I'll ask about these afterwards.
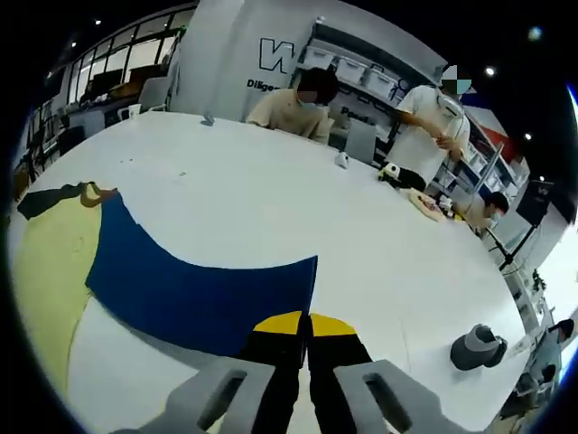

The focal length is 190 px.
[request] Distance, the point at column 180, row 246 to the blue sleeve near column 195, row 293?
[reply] I'd say 10.0 centimeters.
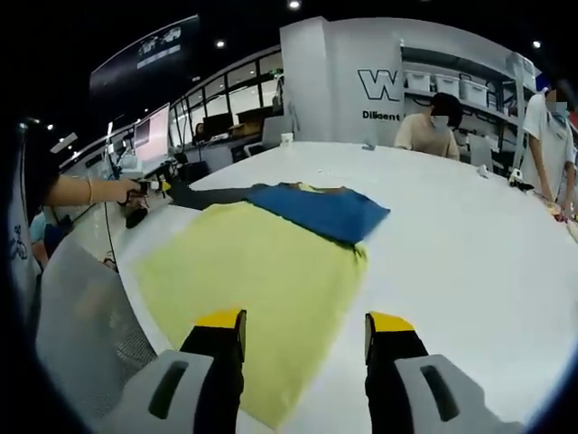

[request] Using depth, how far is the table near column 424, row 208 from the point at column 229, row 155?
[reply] They're about 228.6 centimeters apart.
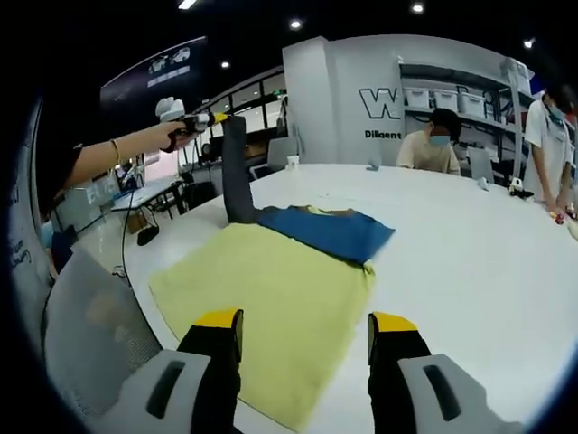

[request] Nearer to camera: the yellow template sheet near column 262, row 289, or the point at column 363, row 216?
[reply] The yellow template sheet near column 262, row 289 is nearer the lens.
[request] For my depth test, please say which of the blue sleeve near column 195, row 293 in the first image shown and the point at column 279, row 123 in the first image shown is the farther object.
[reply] The point at column 279, row 123 in the first image shown is further away.
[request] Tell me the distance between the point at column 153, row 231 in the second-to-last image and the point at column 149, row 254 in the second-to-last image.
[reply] Close to 11.8 centimeters.
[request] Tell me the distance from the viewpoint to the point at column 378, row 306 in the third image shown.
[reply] Roughly 21.8 centimeters.
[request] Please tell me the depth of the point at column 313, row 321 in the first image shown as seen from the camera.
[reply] I'd estimate 9.6 centimeters.
